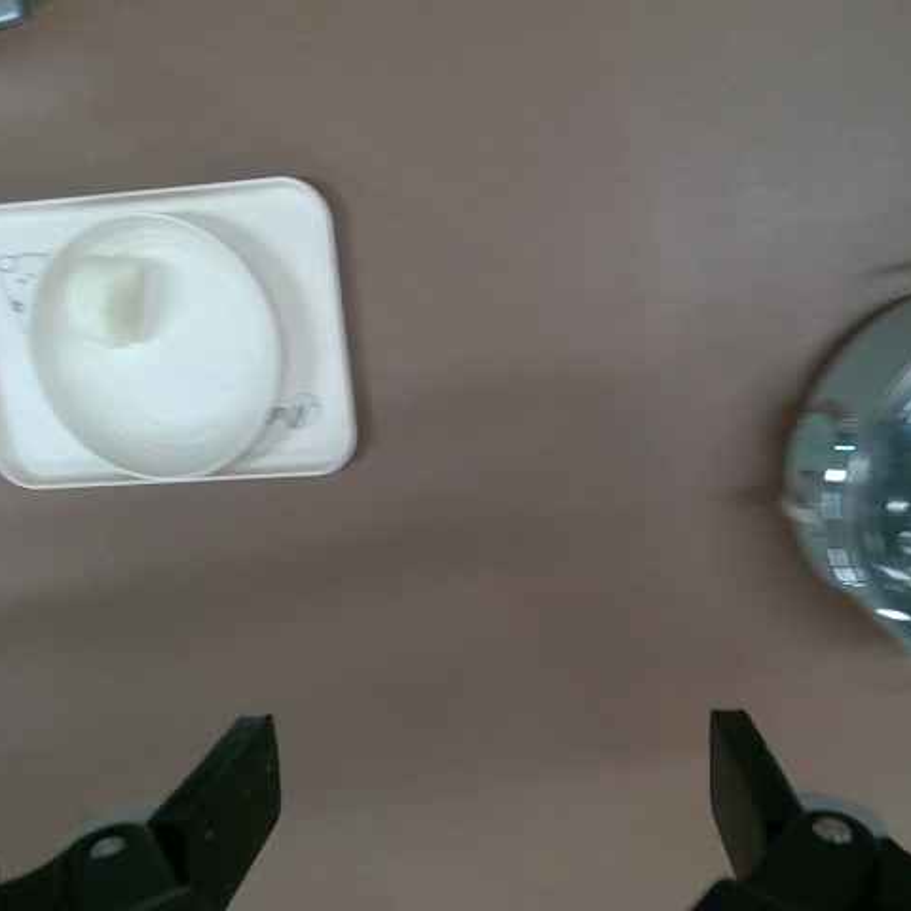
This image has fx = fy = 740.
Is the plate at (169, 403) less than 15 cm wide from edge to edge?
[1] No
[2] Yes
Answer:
[1] No
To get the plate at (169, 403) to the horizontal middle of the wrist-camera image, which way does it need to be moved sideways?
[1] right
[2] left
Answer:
[1] right
